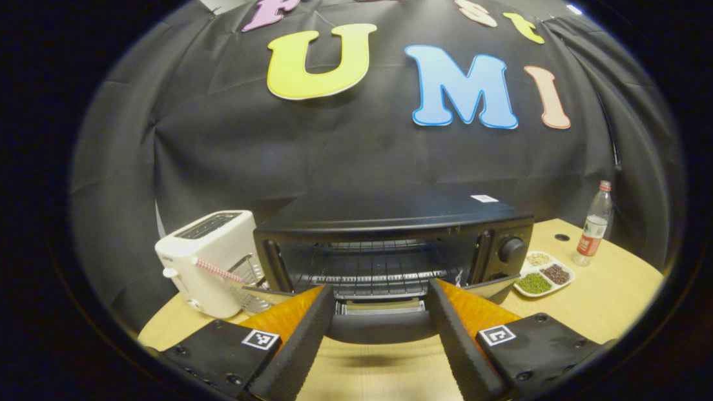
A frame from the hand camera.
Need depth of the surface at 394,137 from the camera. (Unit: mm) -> approximately 498mm
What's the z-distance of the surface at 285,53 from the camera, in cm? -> approximately 45.9cm
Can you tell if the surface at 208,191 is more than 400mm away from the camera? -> yes
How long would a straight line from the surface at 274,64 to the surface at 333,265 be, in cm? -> approximately 64.6cm
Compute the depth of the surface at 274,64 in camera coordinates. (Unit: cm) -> approximately 46.1cm
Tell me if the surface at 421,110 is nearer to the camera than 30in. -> yes
